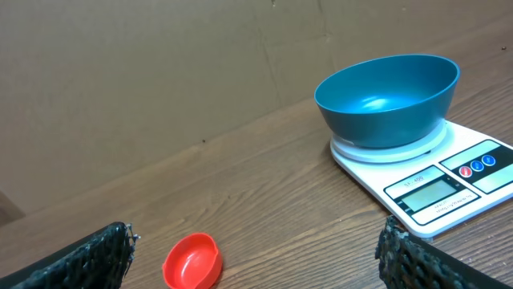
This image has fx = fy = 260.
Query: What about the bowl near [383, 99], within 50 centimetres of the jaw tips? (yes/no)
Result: yes
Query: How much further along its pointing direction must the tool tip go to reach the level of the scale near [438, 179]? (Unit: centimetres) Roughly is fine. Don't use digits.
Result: sixteen centimetres
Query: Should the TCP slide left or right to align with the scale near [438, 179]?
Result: right
